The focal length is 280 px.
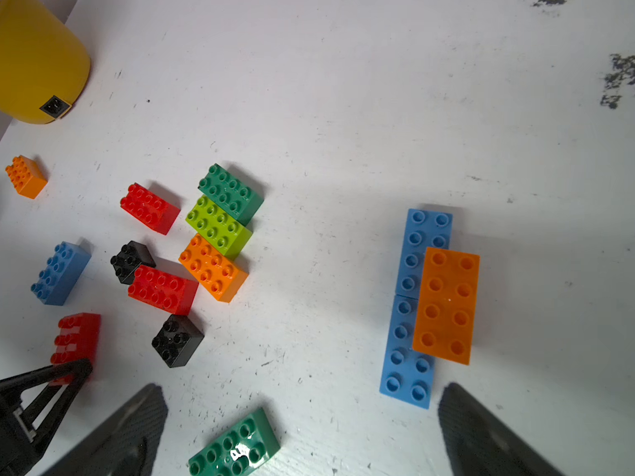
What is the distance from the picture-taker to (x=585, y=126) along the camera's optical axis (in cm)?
22.7

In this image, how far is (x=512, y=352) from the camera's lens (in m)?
0.199

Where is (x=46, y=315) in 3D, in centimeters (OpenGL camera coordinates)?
(-33.0, -8.7, -32.0)

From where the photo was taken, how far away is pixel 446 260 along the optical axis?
187mm

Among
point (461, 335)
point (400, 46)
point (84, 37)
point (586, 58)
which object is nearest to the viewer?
point (461, 335)

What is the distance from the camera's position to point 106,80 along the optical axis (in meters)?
0.423

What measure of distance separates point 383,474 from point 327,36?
0.392 metres

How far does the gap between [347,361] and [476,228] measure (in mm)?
140

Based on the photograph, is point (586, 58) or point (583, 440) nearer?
point (583, 440)

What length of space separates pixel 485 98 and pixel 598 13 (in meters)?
0.109

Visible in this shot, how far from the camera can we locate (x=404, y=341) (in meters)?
0.200

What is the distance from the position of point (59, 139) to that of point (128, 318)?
32.7cm

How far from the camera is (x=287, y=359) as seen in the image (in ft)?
0.767

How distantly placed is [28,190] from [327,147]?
436mm

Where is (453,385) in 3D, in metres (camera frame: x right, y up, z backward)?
(0.045, -0.046, -0.096)

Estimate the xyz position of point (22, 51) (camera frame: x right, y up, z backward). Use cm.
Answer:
(-39.6, 23.3, -35.1)

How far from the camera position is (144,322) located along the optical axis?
0.919 ft

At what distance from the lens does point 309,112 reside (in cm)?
30.0

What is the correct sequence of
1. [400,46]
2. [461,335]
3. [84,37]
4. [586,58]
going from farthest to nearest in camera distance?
[84,37] > [400,46] > [586,58] > [461,335]

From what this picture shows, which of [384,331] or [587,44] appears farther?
[587,44]

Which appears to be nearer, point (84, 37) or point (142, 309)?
point (142, 309)

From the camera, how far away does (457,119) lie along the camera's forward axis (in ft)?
0.837

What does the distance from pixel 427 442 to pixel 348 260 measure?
0.132 meters
